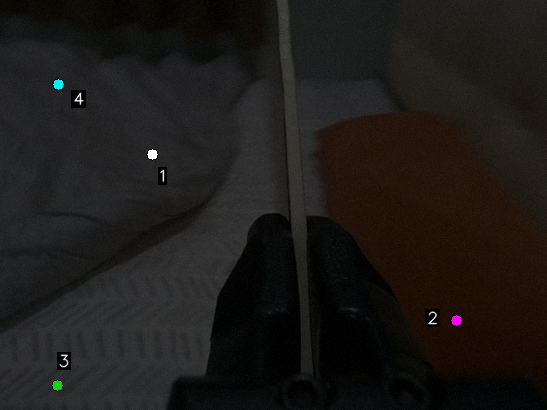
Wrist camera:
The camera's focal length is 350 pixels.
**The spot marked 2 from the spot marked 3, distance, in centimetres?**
37.6 cm

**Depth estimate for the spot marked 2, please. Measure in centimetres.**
28.6 cm

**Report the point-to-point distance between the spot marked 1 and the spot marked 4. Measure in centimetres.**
42.2 cm

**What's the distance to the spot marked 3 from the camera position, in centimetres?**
33.6 cm

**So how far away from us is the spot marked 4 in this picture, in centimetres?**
83.5 cm

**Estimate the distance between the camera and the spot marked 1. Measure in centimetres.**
62.0 cm

